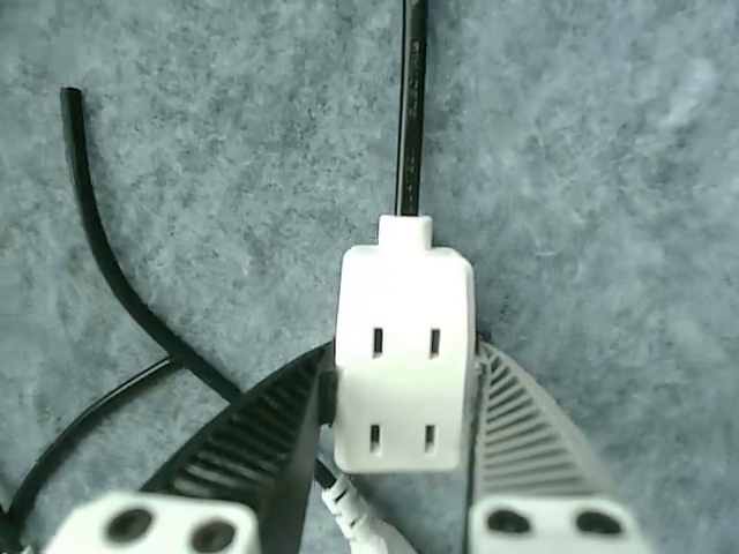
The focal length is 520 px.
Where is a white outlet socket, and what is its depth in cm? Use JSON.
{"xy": [403, 289], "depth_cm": 11.1}
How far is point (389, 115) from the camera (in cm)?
12.1
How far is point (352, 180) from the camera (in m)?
0.126
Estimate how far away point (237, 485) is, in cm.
8.4
